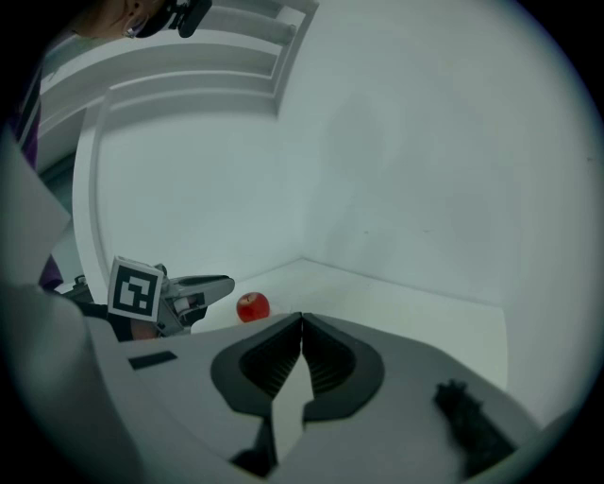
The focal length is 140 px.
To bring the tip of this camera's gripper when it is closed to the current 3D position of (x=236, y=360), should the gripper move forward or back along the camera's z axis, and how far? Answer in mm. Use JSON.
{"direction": "back", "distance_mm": 58}

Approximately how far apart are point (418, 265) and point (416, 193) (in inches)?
7.36

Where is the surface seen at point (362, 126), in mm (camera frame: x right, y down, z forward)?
(173, -336, 332)

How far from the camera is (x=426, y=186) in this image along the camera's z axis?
0.261 m

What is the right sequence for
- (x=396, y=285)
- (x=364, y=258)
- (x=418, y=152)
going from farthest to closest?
(x=364, y=258) > (x=396, y=285) > (x=418, y=152)

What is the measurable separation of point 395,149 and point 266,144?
618mm

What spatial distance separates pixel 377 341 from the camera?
0.204 ft

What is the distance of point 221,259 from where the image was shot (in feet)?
1.884

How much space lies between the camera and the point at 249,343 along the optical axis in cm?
6.3

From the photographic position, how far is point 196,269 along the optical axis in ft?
1.686

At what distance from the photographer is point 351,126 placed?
358mm

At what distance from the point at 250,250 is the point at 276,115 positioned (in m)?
0.754

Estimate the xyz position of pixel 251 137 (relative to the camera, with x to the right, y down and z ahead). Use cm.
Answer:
(-25.9, -51.6, 59.5)

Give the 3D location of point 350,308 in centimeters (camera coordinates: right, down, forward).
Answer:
(12.0, 17.2, 33.5)

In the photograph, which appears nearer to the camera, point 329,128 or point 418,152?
point 418,152

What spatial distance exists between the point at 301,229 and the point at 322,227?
0.509 ft

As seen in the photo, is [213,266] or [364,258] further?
[213,266]

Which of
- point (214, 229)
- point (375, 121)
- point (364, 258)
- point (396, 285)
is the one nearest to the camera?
point (375, 121)

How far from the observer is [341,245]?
53.5 centimetres

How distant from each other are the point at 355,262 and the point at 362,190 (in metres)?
0.251

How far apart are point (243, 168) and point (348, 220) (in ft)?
1.722

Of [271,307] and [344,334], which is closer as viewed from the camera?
[344,334]

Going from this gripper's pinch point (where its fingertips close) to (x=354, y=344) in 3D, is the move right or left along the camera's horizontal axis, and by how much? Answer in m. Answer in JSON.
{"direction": "right", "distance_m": 0.033}

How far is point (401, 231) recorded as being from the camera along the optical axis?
34.2 cm

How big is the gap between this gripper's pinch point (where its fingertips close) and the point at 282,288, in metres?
0.413

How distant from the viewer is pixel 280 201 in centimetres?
72.0

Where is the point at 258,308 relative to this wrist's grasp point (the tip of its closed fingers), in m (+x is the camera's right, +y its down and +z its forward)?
(-0.102, 0.108, 0.207)
